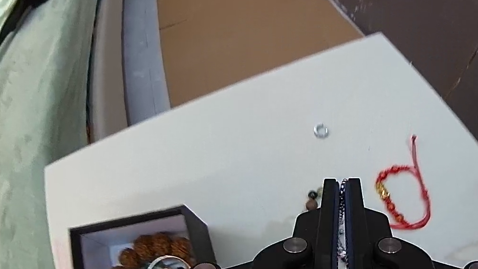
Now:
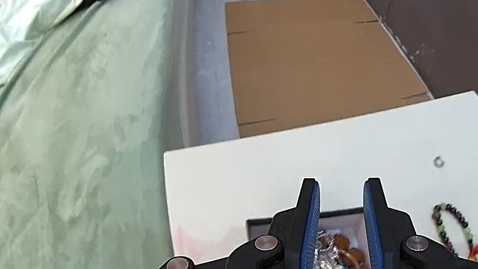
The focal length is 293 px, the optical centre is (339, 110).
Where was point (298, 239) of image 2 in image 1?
on the gripper
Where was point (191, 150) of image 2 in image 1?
[63, 159]
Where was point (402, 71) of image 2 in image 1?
[343, 30]
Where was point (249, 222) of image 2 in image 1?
[72, 229]
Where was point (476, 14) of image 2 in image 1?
out of view
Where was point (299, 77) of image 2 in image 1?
[232, 58]
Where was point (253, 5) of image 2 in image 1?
out of view
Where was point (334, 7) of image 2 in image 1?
out of view
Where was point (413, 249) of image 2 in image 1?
on the gripper
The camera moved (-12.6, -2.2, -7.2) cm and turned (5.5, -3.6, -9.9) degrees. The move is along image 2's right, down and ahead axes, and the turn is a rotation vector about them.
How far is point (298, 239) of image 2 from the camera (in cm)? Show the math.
In image 1: it moves with the camera, so can't triangulate
Depth by eye: about 8.0 cm
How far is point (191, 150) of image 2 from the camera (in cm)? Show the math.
In image 1: (63, 159)
Lens distortion: too large to triangulate
Depth by eye: about 28.9 cm
